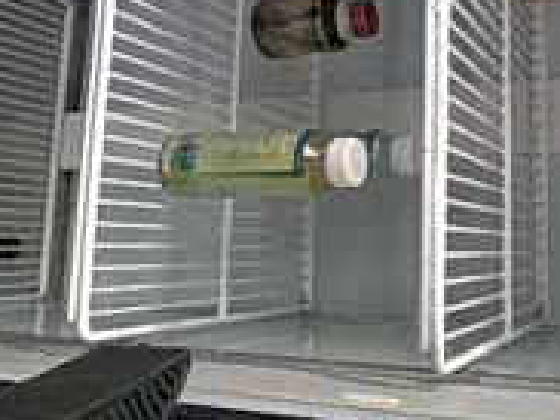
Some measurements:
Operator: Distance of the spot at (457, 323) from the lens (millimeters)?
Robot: 495 mm
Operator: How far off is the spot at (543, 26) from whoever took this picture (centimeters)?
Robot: 69 cm
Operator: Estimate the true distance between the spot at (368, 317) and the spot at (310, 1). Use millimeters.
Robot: 358 mm
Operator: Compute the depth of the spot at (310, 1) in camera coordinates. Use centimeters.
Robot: 66 cm
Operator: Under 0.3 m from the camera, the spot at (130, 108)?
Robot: No
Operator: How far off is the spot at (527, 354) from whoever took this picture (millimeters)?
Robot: 498 mm
